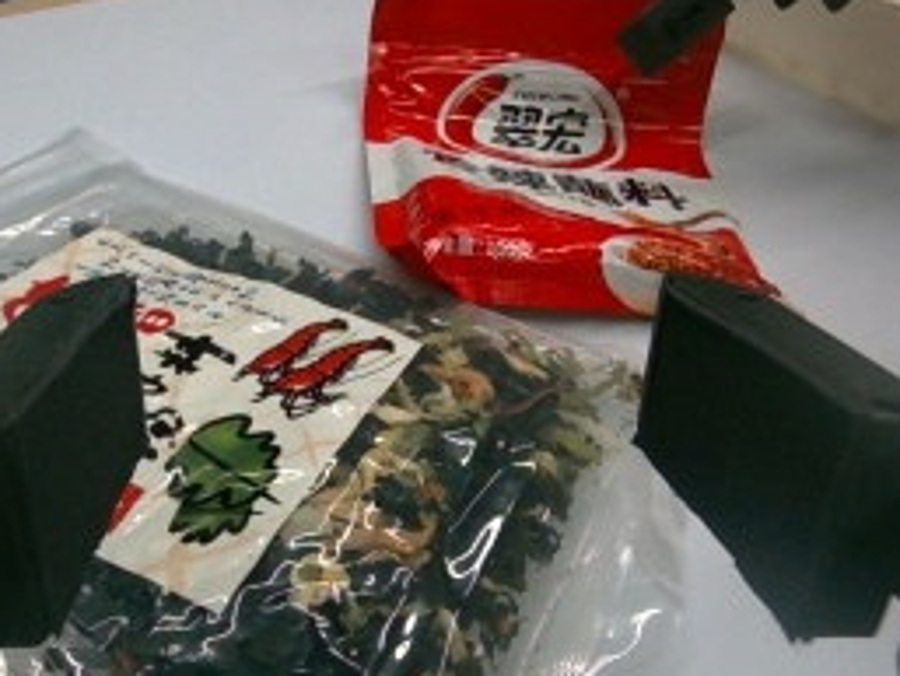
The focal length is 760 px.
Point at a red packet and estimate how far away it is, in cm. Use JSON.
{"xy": [534, 145], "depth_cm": 34.3}
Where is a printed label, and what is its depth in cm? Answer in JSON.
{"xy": [267, 366], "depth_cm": 20.5}
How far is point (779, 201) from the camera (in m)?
0.328
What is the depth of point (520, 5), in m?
0.362
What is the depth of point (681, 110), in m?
0.357
